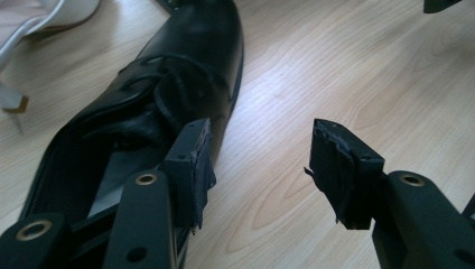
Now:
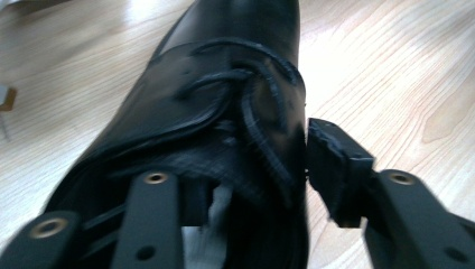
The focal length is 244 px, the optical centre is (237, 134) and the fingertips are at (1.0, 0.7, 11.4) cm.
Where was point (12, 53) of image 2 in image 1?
[25, 71]
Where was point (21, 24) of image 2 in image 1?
[32, 49]
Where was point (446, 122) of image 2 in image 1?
[376, 112]
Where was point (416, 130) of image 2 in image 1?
[349, 119]
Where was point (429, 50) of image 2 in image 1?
[365, 55]
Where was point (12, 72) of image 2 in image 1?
[25, 84]
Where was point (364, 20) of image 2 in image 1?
[308, 33]
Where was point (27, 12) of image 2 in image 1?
[36, 40]
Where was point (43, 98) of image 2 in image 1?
[48, 102]
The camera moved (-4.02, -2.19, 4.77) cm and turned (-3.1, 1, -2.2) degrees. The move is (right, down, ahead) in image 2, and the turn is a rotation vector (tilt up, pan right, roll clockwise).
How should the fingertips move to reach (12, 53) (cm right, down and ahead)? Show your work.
Match in image 1: (25, 71)
Lens distortion: small
With the camera's turn undone = (25, 71) rotated by (3.1, -1, 2.2) degrees = (17, 47)
Parallax in y = 47 - 53 = -6 px, too small to triangulate
Depth by eye ≈ 16.8 cm
Right of the camera ≈ -15.6 cm
Down from the camera ≈ -5.7 cm
From the fingertips = (right, down, depth) - fingertips = (-15.6, -5.7, 16.8) - (1.0, 0.7, 11.4) = (-16.6, -6.4, 5.4) cm
Between the fingers? no
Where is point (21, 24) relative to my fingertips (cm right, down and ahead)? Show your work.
Match in image 1: (32, 49)
Lens distortion: small
With the camera's turn undone = (32, 49) rotated by (3.1, -1, 2.2) degrees = (24, 24)
Parallax in x = 24 - 21 = 3 px, too small to triangulate
Depth by eye ≈ 17.5 cm
Right of the camera ≈ -15.6 cm
Down from the camera ≈ -8.0 cm
From the fingertips = (right, down, depth) - fingertips = (-15.6, -8.0, 17.5) - (1.0, 0.7, 11.4) = (-16.6, -8.7, 6.1) cm
Between the fingers? no
